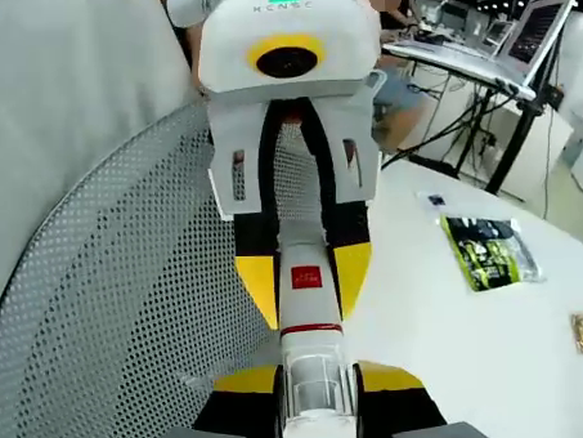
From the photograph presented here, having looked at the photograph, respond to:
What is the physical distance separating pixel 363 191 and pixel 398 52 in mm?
364

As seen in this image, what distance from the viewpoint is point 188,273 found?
162mm

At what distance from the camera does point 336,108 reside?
131 mm

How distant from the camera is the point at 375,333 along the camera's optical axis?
21.7 cm

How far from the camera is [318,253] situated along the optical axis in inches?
5.78

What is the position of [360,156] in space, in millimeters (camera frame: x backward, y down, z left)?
(-135, -33, -35)

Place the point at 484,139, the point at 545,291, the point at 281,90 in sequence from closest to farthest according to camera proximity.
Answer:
the point at 281,90, the point at 545,291, the point at 484,139

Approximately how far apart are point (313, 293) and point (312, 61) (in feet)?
0.336

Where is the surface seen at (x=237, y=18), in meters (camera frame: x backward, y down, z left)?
(-0.071, -0.067, 0.020)

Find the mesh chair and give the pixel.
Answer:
(111, 329)

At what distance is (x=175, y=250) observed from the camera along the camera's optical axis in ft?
0.508

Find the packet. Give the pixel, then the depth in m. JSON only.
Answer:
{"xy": [490, 251], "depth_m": 0.280}

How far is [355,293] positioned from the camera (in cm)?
14.3

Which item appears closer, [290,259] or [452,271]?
[290,259]

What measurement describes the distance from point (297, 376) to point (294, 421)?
20 mm

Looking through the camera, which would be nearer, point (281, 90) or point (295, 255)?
point (281, 90)

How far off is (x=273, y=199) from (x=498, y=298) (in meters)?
0.278

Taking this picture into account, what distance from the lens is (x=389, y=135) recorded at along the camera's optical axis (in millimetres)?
1501

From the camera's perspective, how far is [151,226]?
142 millimetres
